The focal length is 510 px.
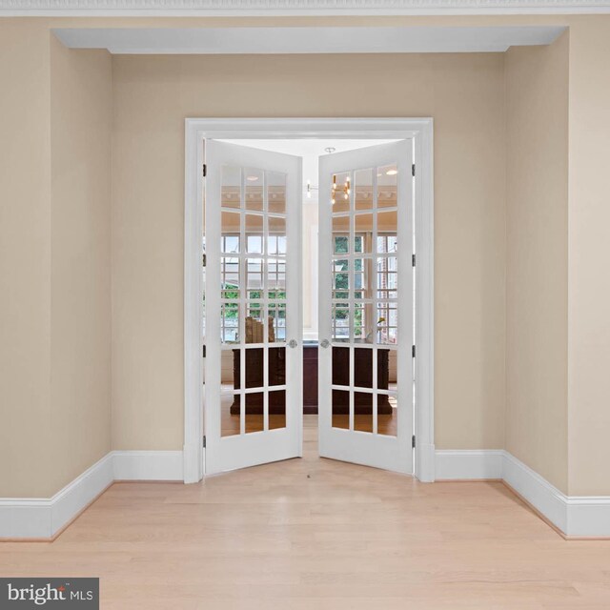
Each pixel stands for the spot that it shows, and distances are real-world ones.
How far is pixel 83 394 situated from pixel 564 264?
9.02 feet

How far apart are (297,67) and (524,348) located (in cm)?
233

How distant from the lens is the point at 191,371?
3375 millimetres

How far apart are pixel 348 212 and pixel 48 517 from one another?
2630 mm

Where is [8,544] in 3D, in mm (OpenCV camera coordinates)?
(-1471, 1187, 2523)

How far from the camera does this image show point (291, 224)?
3.81 m

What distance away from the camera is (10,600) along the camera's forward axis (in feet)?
6.81

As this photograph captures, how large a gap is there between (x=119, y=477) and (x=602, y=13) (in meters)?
3.88

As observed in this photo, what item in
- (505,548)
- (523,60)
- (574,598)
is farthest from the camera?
(523,60)

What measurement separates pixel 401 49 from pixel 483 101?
33.8 inches

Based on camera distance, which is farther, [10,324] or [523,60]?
[523,60]

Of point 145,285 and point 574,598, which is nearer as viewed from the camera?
point 574,598

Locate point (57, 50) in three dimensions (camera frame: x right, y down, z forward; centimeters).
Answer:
(-129, -132, 265)

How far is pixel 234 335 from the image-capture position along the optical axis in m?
3.61

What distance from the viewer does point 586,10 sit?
8.41 feet

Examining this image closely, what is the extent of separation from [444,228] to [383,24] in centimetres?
132

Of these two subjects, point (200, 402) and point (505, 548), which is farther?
point (200, 402)

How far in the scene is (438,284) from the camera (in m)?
3.39

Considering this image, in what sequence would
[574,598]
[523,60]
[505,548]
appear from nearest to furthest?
[574,598]
[505,548]
[523,60]

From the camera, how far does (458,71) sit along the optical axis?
3373mm

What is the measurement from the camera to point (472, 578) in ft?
7.25

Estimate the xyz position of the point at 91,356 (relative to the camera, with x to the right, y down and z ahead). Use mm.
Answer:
(-1288, 314, 3080)

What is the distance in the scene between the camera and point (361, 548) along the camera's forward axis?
2.46 metres
